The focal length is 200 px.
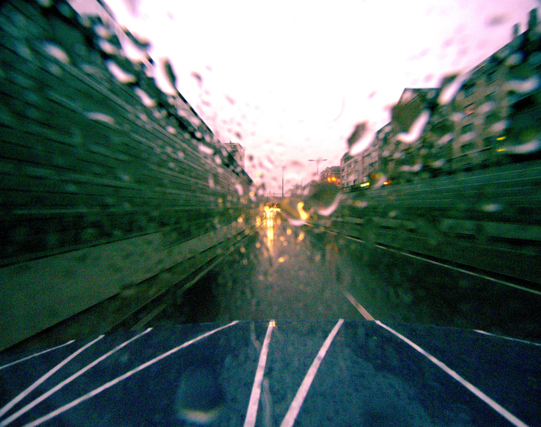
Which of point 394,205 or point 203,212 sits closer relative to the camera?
point 203,212

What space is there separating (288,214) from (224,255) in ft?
224

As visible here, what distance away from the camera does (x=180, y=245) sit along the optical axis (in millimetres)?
6214

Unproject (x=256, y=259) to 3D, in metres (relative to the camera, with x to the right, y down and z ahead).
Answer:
(-0.55, 1.76, 7.70)

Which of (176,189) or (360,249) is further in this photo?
(360,249)

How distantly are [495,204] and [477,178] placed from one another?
2149 mm

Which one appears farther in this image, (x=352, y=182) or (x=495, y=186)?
(x=352, y=182)

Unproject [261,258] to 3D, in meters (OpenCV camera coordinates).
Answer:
(-0.40, 1.77, 8.03)

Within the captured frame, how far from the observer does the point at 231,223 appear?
44.2ft

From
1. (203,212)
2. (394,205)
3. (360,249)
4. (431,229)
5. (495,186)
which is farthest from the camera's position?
(394,205)

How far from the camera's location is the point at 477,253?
545 inches

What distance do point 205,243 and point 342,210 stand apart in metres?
38.0

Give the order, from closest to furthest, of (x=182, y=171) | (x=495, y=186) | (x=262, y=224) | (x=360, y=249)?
(x=182, y=171)
(x=360, y=249)
(x=495, y=186)
(x=262, y=224)

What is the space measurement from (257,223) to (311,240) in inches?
829

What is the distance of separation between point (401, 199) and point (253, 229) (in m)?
16.6

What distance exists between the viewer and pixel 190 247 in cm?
677

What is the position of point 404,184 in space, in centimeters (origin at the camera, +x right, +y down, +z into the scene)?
(1440, -305, 2197)

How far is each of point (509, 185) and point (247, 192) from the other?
63.0ft

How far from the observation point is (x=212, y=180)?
9.58 meters

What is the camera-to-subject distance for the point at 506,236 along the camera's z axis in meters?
12.1

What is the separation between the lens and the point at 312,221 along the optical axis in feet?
94.6

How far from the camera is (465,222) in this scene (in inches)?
582

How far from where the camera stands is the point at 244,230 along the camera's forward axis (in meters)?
18.7
